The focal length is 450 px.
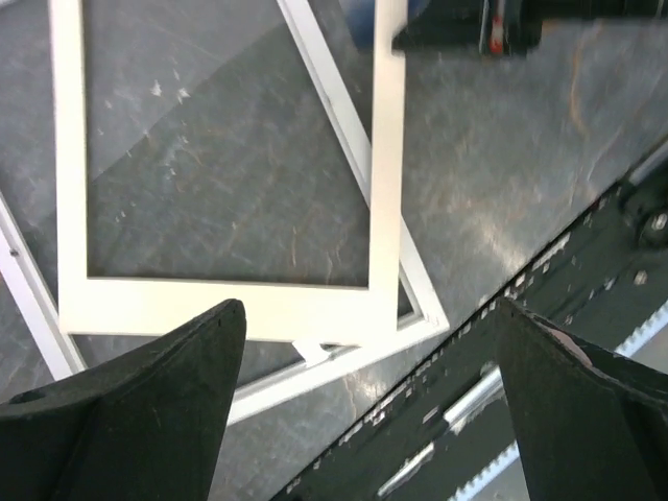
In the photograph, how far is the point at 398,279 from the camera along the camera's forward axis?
401mm

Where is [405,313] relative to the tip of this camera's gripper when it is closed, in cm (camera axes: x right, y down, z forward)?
(5.4, 3.8, 25.8)

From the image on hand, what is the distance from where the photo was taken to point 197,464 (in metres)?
0.112

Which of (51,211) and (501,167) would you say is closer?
(501,167)

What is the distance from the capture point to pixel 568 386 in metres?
0.088

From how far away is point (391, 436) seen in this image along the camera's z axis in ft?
1.392

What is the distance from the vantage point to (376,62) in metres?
0.396

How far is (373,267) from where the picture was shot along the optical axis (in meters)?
0.399

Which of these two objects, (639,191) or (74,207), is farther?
(74,207)

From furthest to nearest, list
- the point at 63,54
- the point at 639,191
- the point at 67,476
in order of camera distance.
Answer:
the point at 63,54 → the point at 639,191 → the point at 67,476

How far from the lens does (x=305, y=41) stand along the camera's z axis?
1.273 feet

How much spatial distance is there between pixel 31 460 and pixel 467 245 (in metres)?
0.388

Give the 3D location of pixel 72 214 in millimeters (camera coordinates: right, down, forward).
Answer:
(-235, -33, 428)

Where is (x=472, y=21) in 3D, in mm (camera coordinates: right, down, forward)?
(94, -156, 298)

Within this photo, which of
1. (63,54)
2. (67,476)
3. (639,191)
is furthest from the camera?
(63,54)

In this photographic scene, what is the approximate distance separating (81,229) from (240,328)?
1.141ft

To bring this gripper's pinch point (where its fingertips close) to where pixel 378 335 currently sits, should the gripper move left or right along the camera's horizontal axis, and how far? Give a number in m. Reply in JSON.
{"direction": "right", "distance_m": 0.029}

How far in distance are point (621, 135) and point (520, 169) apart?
100mm

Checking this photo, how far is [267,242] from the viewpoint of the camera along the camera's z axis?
425mm

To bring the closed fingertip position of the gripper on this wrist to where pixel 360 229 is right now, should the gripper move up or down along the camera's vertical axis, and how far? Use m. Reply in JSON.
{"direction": "up", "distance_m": 0.039}

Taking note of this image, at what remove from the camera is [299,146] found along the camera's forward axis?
418mm

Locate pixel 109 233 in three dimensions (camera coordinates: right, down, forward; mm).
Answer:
(-207, -16, 437)

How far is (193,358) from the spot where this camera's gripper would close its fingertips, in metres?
0.060

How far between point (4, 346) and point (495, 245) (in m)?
0.471

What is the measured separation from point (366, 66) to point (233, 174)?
15.7cm

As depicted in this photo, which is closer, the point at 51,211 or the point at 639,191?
the point at 639,191

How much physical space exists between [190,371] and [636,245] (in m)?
0.427
